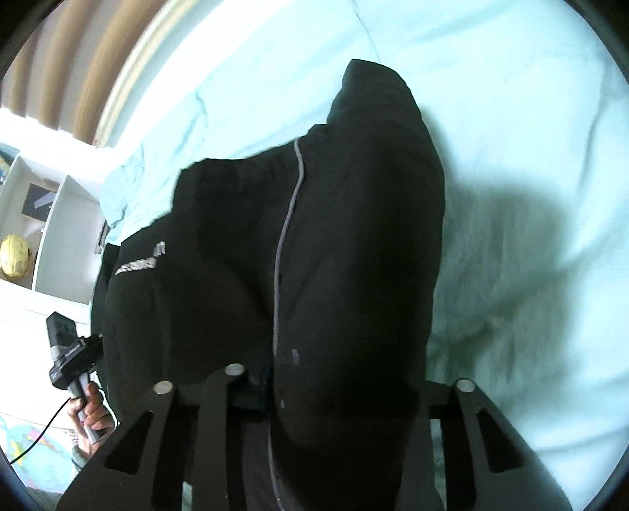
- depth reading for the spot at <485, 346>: 113 millimeters
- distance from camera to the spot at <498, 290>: 113 millimeters
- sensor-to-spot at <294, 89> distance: 221 millimeters
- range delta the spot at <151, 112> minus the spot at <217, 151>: 222 millimeters
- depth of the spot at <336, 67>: 186 millimeters
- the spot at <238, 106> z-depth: 288 millimeters
